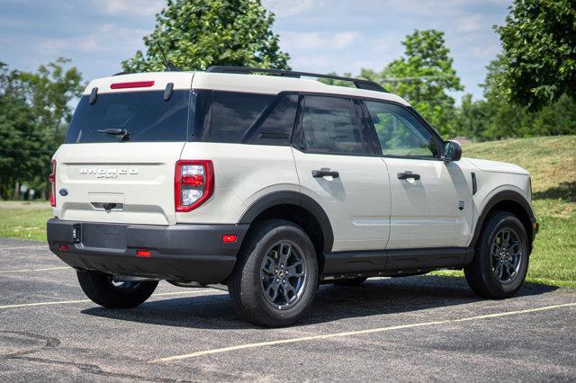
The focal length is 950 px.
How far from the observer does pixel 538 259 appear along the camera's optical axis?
1435 cm

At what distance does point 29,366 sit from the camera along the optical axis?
595 cm

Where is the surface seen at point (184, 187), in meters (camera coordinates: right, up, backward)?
(-0.78, 0.03, -7.18)

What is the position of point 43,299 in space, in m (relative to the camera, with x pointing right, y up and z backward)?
(-2.38, -1.06, -9.27)

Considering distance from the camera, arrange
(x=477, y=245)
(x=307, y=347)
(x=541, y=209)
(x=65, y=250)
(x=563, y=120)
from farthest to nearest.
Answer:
(x=563, y=120) > (x=541, y=209) > (x=477, y=245) > (x=65, y=250) > (x=307, y=347)

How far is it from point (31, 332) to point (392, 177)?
3.40 m

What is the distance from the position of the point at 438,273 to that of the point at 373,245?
14.4ft

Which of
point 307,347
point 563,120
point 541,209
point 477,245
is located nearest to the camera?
point 307,347

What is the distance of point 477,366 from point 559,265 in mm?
7675

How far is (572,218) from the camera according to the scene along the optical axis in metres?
20.8

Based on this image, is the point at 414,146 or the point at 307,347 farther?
the point at 414,146

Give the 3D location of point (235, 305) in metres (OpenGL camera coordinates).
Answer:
(-0.42, -0.90, -7.54)

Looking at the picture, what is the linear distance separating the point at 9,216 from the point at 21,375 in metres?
32.7

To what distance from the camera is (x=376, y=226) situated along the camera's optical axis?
8445 mm

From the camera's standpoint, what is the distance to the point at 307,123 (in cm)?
809

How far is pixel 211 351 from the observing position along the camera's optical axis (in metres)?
6.48

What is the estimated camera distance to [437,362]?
6172 mm

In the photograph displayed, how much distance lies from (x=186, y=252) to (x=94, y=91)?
1.91 metres

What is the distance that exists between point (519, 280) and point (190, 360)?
186 inches

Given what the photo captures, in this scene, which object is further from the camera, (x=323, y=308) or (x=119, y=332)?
(x=323, y=308)

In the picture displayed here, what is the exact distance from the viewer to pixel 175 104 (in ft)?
24.5

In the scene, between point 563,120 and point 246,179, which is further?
point 563,120

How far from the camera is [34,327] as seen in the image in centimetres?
746
